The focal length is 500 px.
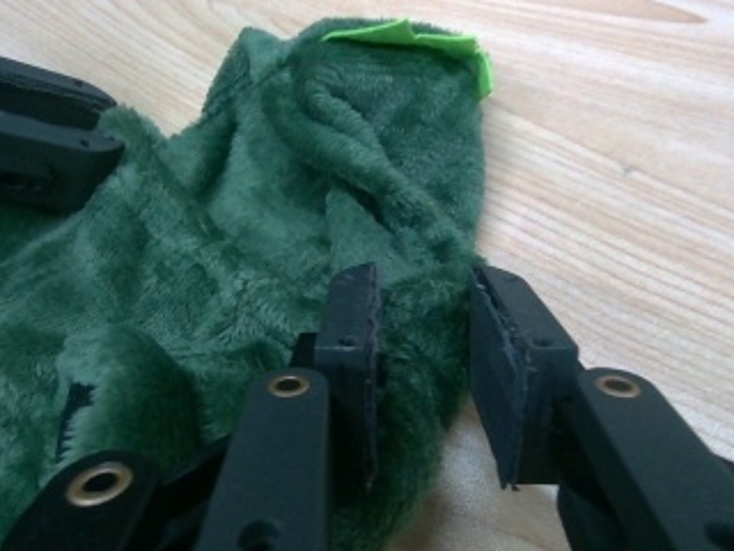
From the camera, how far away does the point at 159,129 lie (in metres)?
0.177

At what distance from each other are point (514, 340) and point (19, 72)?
16.4cm

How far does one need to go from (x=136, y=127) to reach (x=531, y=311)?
5.23 inches

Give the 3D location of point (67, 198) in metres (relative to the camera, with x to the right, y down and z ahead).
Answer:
(-0.082, -0.021, 0.138)

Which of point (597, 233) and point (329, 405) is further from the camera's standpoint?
point (597, 233)

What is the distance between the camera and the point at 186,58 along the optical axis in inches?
7.60

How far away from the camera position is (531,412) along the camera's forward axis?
0.237 ft

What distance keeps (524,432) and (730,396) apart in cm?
6.3

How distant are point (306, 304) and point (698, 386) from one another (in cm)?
8.7

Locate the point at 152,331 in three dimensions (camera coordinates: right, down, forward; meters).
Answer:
(-0.045, 0.012, 0.106)

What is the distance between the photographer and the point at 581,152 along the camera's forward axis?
0.459ft

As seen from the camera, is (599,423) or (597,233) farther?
(597,233)

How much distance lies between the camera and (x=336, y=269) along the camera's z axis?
10.4 centimetres

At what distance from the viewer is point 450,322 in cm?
9.4

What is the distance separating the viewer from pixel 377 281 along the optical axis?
0.093 meters

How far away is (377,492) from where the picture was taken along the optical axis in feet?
0.263

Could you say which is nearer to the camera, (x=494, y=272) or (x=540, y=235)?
(x=494, y=272)

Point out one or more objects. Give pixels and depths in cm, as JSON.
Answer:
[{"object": "lime tag", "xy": [414, 37], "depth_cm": 11.6}]
